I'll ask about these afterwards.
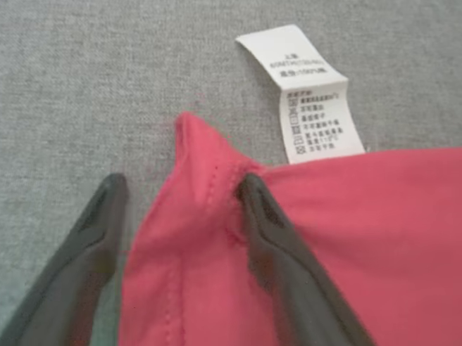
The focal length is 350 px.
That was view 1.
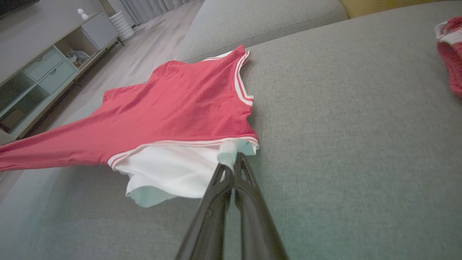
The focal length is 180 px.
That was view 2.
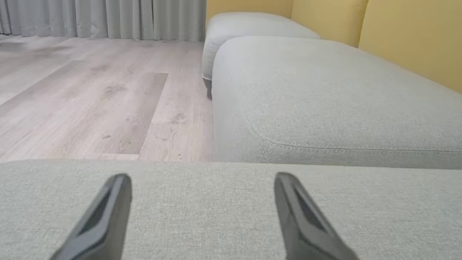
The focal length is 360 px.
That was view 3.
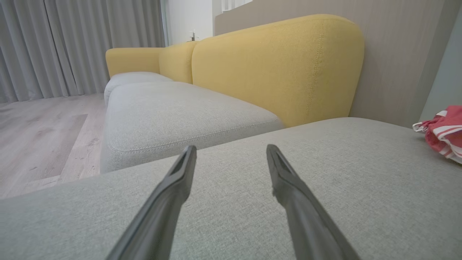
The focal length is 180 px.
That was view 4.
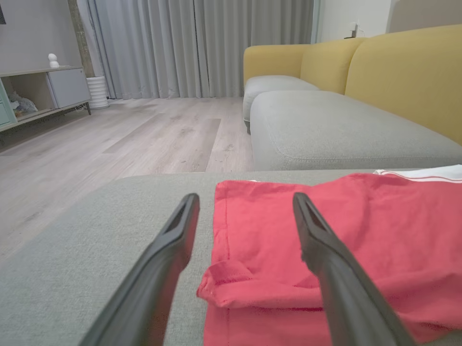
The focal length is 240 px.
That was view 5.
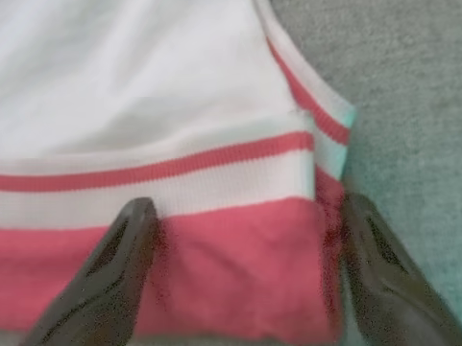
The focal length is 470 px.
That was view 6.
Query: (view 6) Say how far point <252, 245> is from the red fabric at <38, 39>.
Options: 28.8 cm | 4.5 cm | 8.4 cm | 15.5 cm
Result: 8.4 cm
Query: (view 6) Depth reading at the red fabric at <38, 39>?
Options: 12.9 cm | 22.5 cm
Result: 12.9 cm
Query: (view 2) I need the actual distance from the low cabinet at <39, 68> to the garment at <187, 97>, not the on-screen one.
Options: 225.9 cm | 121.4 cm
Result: 225.9 cm
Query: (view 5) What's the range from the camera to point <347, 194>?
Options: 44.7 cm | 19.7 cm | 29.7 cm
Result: 29.7 cm
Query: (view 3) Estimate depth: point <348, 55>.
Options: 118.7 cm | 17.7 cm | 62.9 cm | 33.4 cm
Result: 118.7 cm
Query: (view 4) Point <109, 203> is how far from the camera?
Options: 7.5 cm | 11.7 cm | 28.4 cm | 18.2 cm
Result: 18.2 cm
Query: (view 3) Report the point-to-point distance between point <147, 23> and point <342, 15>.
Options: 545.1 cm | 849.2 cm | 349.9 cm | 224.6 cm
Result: 224.6 cm
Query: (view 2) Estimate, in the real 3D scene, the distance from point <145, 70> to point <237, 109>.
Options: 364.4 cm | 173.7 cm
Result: 173.7 cm
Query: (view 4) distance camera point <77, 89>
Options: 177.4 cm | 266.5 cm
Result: 266.5 cm
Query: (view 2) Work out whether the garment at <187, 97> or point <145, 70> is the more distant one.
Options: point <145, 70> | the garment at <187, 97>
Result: point <145, 70>
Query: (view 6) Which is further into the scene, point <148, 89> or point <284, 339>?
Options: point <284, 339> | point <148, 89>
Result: point <148, 89>
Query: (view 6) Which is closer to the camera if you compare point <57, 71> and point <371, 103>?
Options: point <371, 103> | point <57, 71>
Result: point <371, 103>
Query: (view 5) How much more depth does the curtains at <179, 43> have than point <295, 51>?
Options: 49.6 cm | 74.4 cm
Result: 74.4 cm
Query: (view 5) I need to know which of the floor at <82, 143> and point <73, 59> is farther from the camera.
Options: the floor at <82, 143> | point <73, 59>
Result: point <73, 59>
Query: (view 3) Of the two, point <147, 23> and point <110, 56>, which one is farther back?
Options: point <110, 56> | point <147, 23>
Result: point <147, 23>
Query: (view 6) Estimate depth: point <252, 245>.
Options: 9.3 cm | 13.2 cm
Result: 9.3 cm
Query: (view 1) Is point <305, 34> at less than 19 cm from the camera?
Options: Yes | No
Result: Yes
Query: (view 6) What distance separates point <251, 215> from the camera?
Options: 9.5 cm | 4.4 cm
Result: 9.5 cm
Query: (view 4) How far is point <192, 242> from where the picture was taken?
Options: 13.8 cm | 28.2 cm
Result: 13.8 cm
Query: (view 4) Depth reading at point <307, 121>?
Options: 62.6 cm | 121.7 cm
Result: 62.6 cm
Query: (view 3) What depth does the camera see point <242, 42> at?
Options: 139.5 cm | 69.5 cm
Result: 139.5 cm
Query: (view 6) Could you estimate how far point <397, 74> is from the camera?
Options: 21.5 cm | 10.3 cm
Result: 10.3 cm
